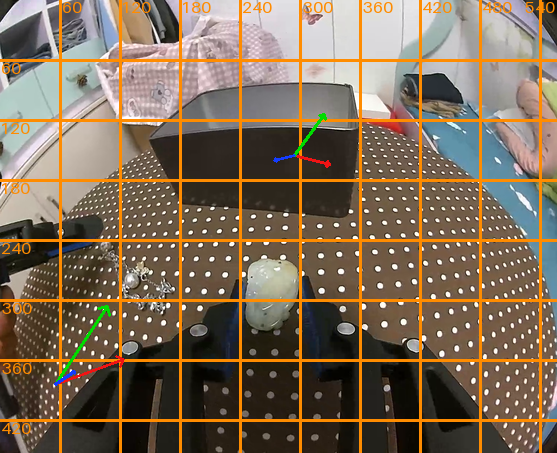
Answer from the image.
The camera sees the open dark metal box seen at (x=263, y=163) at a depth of 13.7 centimetres.
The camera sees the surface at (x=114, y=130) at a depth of 68.2 centimetres.
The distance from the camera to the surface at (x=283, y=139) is 12.1 centimetres.
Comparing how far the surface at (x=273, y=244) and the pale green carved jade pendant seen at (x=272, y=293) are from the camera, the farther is the surface at (x=273, y=244).
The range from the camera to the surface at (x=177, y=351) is 6.3 centimetres.
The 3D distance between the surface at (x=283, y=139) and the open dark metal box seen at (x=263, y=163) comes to 2.2 centimetres.
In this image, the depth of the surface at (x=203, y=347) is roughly 7.0 centimetres.
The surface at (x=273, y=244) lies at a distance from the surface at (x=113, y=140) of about 91.8 centimetres.
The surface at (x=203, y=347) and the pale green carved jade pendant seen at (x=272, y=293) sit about 5.4 centimetres from each other.
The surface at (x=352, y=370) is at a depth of 5.7 centimetres.
